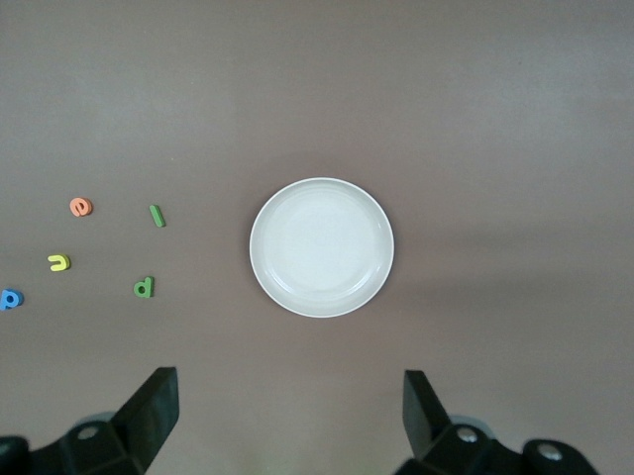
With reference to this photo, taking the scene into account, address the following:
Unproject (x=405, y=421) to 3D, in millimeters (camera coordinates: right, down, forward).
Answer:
(33, 69, 144)

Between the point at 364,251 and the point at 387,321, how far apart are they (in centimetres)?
11.5

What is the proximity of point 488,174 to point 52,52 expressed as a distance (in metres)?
0.606

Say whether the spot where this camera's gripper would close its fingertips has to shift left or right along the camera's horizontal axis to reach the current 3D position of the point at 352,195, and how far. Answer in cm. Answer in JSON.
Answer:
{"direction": "right", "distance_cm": 5.5}

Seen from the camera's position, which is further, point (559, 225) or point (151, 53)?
point (559, 225)

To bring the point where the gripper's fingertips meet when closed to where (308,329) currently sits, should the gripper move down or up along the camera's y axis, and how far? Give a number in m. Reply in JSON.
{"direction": "down", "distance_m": 0.076}

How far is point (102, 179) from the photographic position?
0.532 metres

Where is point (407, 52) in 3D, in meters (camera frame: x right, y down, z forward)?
(0.115, -0.243, 0.497)

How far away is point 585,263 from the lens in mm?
552

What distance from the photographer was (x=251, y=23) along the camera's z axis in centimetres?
49.0

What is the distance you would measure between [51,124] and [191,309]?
319mm

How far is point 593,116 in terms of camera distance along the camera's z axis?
512mm

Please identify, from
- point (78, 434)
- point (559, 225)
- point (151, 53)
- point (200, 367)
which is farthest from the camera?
point (200, 367)

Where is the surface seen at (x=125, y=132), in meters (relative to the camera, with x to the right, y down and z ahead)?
(-0.264, -0.146, 0.518)

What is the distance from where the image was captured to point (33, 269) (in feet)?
1.833

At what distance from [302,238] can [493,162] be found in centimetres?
28.4

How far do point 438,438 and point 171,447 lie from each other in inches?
25.57

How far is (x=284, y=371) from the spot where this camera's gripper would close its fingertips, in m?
0.453

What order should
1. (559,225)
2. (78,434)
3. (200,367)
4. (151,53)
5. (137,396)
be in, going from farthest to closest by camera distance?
(200,367), (559,225), (151,53), (137,396), (78,434)

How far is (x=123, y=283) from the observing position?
1.847ft

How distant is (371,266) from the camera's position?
546 millimetres

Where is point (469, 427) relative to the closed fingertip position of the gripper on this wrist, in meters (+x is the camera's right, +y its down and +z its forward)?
(0.053, -0.007, -0.057)

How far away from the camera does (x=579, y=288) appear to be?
560mm

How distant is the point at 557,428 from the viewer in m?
0.606

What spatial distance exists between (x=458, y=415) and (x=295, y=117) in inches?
20.39

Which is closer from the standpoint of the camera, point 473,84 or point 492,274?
point 473,84
